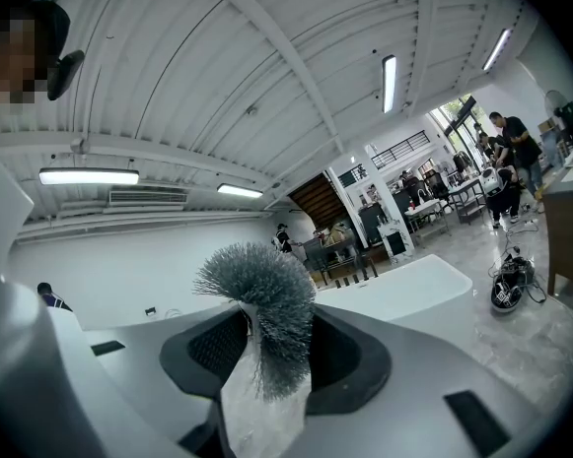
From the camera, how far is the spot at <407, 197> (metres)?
2.932 m.
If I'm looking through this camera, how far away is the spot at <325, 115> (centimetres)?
192.6 cm.
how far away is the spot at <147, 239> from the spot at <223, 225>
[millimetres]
1781 mm.
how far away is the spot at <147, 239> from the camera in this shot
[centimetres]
199.6 cm.
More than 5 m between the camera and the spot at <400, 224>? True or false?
False.
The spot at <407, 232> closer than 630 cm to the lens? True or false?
True.
